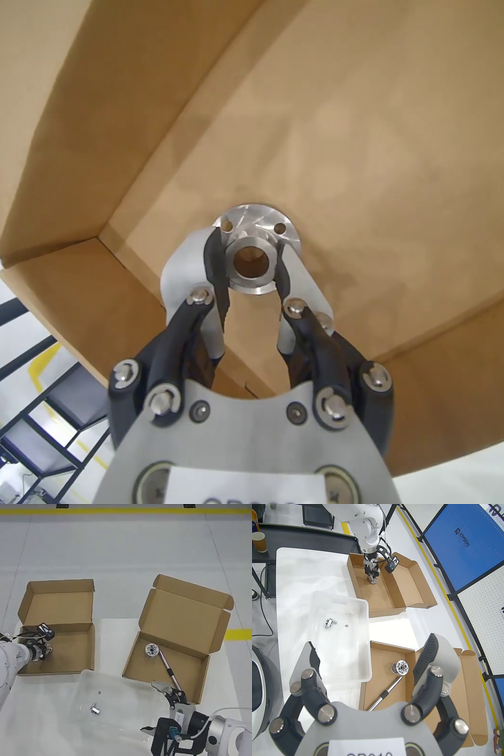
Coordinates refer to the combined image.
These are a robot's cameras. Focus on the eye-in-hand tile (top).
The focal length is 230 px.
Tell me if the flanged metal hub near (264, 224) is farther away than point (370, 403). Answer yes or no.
Yes
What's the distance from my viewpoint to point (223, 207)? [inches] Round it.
Somewhere near 6 in.
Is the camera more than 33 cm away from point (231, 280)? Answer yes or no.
No
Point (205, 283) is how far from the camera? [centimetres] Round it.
Roughly 10 cm.
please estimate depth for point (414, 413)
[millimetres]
117 mm or so.
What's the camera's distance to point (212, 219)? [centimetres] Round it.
Its depth is about 15 cm.
